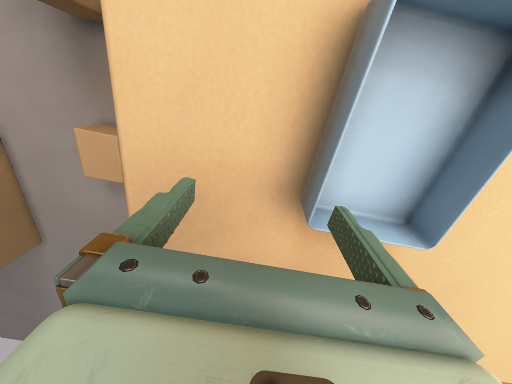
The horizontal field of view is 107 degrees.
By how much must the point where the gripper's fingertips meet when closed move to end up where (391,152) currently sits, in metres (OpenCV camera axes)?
(0.139, -0.051, 0.051)

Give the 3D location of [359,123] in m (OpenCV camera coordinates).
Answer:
(0.105, -0.070, 0.192)

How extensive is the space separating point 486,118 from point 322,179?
0.527ft

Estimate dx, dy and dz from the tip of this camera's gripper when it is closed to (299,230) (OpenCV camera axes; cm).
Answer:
(5.4, 4.5, 11.2)

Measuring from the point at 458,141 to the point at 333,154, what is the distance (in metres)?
0.146

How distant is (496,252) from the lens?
0.266 metres

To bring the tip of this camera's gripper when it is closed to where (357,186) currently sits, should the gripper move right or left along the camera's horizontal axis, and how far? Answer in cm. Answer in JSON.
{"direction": "right", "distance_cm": 11.3}

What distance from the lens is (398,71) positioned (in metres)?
0.172

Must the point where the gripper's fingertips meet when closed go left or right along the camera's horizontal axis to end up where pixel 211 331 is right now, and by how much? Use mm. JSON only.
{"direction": "left", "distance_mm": 17}

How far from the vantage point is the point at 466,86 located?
0.175 meters

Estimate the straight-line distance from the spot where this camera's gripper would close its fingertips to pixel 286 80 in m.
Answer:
0.125

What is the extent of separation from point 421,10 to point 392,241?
20.4 cm

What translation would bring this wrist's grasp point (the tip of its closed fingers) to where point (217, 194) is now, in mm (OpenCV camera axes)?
(-57, -6, 93)

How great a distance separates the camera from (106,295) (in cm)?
4.6

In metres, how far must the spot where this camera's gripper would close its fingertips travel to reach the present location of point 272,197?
0.092

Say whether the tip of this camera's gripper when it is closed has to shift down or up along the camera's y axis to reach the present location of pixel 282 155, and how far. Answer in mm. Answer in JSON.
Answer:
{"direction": "up", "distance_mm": 51}

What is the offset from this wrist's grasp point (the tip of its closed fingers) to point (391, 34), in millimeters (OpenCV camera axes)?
(108, -143, 8)

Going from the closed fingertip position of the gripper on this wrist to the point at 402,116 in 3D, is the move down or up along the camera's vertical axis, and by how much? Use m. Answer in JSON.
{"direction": "up", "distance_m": 0.084}

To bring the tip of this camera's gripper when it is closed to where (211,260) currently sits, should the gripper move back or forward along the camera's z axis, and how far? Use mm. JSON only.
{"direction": "back", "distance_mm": 90}

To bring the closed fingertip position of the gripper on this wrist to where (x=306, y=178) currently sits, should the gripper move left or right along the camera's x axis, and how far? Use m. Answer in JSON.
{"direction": "right", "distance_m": 0.054}
